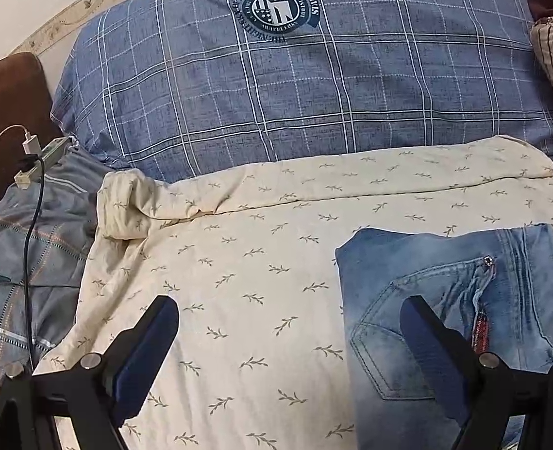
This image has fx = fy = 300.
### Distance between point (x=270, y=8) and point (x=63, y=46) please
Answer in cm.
I get 77.7 centimetres.

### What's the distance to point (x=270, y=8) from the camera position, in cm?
I'd estimate 43.5 centimetres.

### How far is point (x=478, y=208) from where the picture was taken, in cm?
Maybe 33.0 centimetres.

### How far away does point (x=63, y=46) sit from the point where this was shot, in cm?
67.2 centimetres.

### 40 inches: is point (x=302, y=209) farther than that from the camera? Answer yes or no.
No.

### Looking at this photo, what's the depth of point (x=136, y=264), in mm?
Estimated at 406 millimetres.

